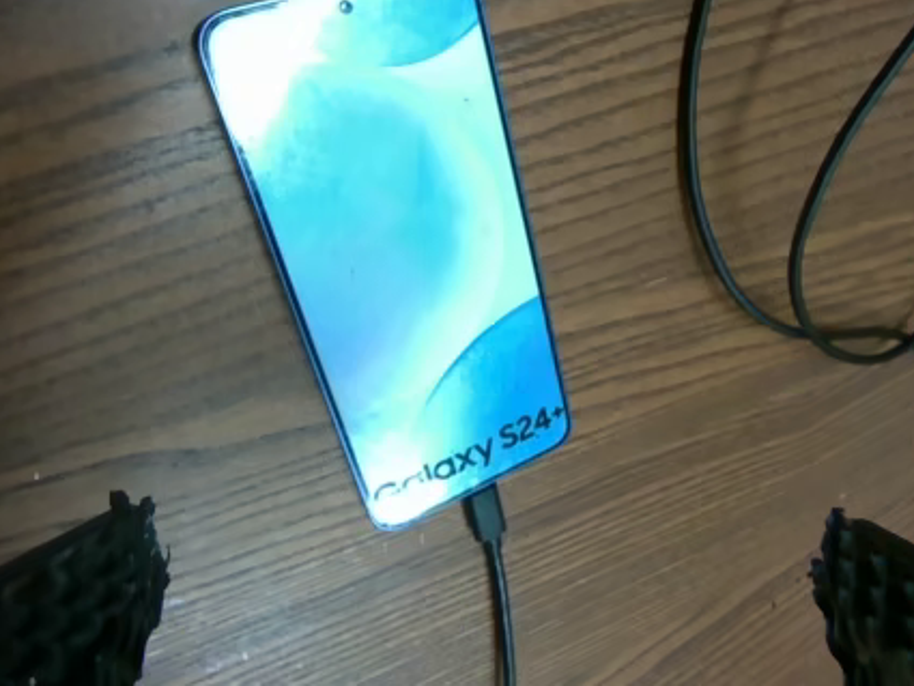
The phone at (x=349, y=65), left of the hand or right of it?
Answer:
Left
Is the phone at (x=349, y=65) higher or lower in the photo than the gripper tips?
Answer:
Higher
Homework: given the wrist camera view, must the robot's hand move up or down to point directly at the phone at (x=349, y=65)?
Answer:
Up
